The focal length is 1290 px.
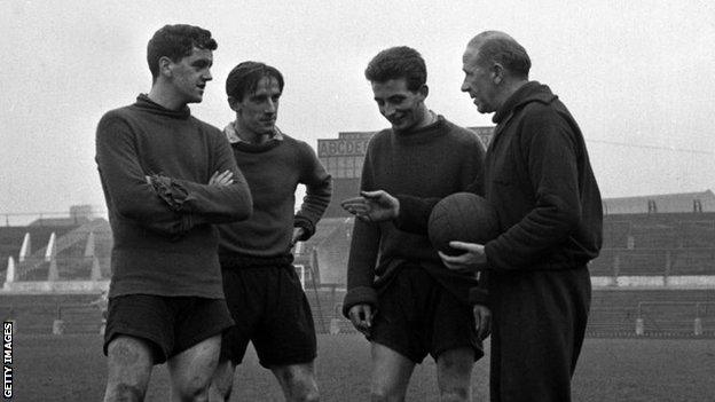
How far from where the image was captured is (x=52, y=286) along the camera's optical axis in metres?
58.5

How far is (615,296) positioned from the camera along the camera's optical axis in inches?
1834

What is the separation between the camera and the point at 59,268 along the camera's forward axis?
204 ft

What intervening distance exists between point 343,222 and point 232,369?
71.6m

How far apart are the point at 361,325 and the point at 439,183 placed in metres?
0.83

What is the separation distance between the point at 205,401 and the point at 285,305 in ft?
4.16

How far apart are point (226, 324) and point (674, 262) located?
52785mm

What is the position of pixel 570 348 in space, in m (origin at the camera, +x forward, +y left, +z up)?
(5.48, -0.90, -0.63)

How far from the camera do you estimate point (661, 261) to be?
186 ft

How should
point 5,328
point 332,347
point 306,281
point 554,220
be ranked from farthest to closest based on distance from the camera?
1. point 306,281
2. point 332,347
3. point 5,328
4. point 554,220

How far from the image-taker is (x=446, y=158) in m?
6.62

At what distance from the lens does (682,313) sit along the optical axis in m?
41.2

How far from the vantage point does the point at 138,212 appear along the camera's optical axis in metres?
5.55

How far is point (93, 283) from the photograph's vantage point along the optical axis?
58.9 meters

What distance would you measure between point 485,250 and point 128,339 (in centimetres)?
157

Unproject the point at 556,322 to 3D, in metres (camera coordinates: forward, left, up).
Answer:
(5.39, -0.83, -0.51)

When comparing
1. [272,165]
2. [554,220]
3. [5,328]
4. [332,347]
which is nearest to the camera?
[554,220]

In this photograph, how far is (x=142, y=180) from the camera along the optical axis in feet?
18.5

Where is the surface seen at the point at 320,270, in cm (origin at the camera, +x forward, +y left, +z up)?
(6419, 185, -347)

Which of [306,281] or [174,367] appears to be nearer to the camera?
[174,367]

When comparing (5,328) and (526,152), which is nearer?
(526,152)

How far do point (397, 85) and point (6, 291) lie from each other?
176 ft
